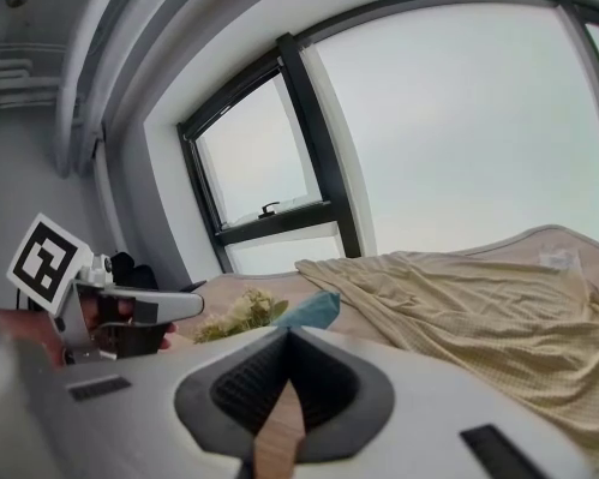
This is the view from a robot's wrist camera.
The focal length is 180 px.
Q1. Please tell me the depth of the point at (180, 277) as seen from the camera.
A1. approximately 1058 mm

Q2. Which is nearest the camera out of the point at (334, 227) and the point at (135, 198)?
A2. the point at (334, 227)

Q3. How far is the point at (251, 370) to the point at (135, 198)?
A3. approximately 1661 mm

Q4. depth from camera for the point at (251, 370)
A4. approximately 70 mm

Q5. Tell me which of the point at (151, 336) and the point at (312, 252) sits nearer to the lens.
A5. the point at (151, 336)

